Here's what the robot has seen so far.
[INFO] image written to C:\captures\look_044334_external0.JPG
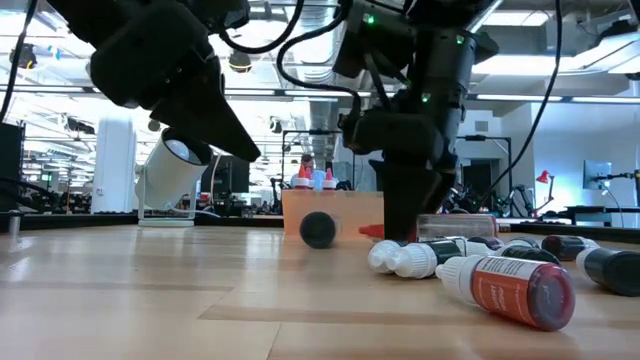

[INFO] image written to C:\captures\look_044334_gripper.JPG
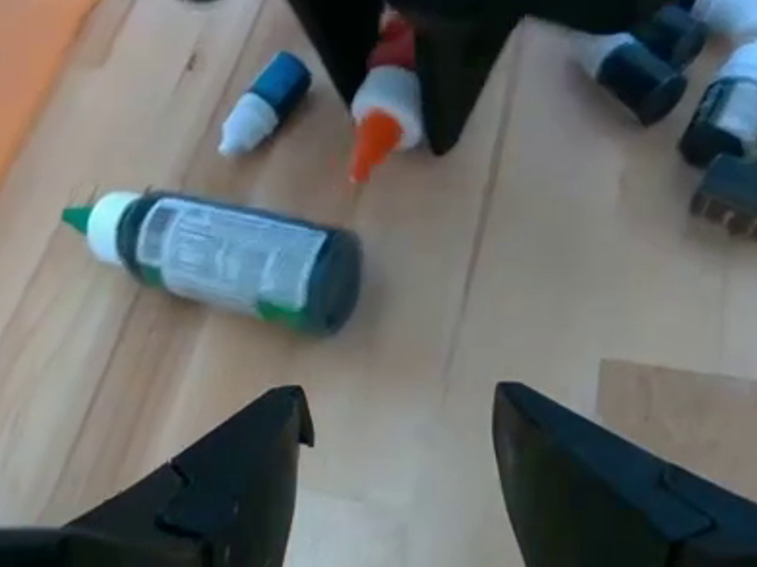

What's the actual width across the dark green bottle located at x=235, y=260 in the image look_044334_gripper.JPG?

3.2 centimetres

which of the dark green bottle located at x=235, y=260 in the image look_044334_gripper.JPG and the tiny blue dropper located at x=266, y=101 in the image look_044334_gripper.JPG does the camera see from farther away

the tiny blue dropper

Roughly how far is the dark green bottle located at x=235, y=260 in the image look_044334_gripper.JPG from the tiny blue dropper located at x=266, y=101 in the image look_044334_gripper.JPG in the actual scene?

8.4 centimetres

